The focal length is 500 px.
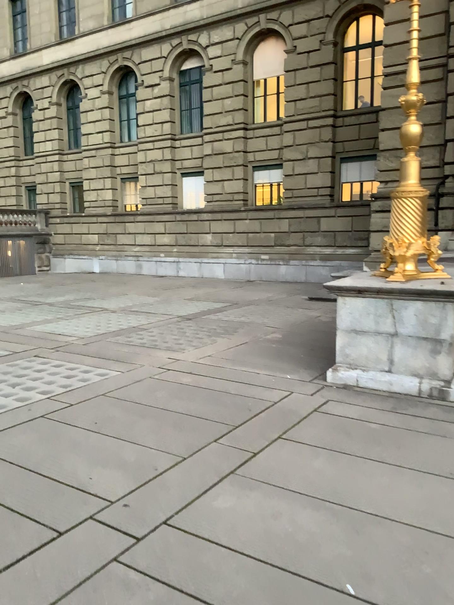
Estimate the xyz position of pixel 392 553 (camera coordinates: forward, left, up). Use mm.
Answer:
(2635, -874, -1350)

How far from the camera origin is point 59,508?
3.07m

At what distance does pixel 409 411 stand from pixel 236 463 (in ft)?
6.28

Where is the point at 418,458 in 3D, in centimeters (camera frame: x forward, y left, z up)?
(372, -143, -121)

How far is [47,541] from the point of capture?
2.73m

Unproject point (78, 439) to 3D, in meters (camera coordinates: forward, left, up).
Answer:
(4.09, 1.21, -1.17)

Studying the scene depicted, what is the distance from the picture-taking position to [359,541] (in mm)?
2736

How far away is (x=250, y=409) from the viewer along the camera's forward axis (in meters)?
4.78

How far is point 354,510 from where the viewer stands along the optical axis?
9.98ft

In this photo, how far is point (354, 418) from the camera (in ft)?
14.8

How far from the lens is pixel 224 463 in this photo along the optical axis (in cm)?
368

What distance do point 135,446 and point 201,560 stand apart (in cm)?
151

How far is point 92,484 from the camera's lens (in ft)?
11.1

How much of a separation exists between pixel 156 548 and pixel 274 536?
0.65 metres

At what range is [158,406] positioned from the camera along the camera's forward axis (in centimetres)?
486
